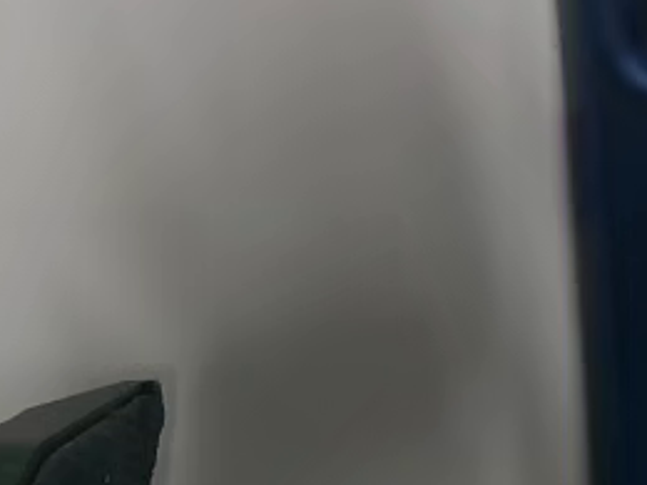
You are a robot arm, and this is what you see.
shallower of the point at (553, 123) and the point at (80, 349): point at (80, 349)
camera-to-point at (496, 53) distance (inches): 5
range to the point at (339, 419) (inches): 4
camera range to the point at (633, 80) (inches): 5
